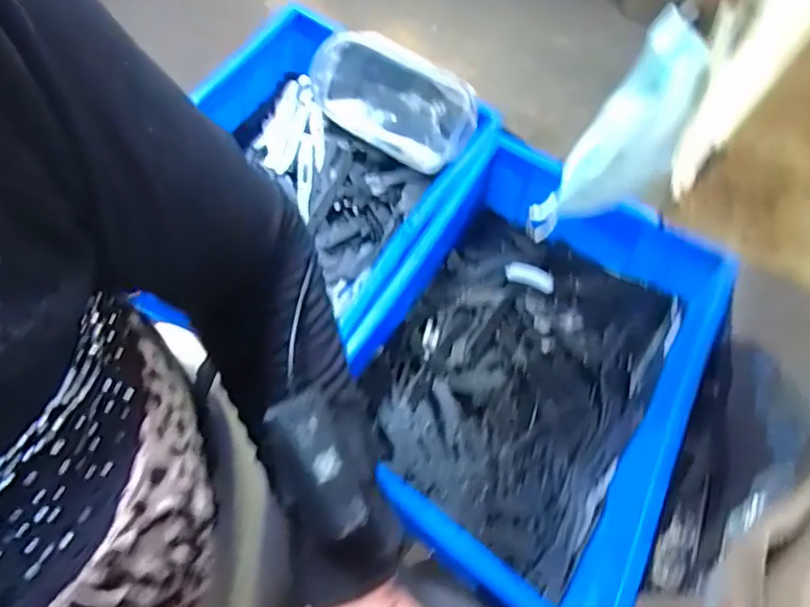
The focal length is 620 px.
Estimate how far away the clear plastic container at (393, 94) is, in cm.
74.2
